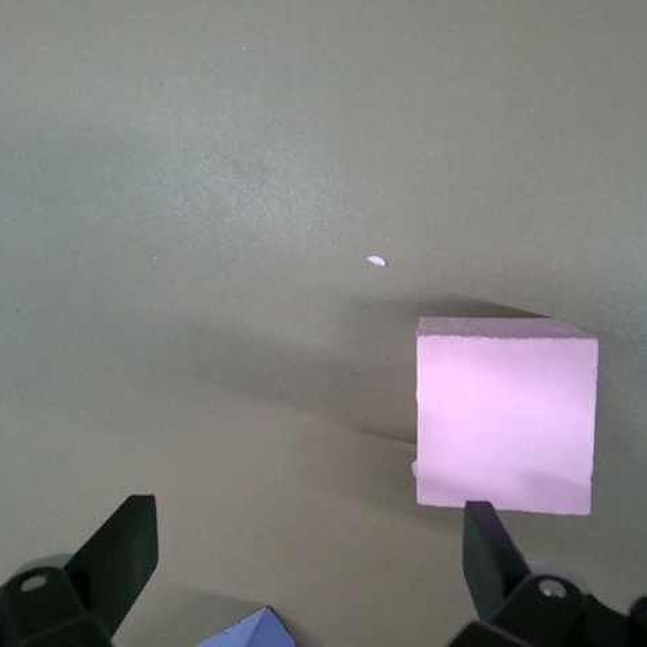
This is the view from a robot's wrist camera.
Does `assert z(the pink block located at column 506, row 384) <= z(the purple block located at column 256, row 623)` pass, with z the distance along the camera's optical axis?
Answer:
Yes.
Suppose the image is rotated so its right edge becomes the top edge. Would the purple block located at column 256, row 623 be below or above the pink block located at column 506, row 384?
Answer:
Below.
In a mirror-image copy of this picture, where would the pink block located at column 506, row 384 be relative to the purple block located at column 256, row 623: left or right?
Answer:
Left.
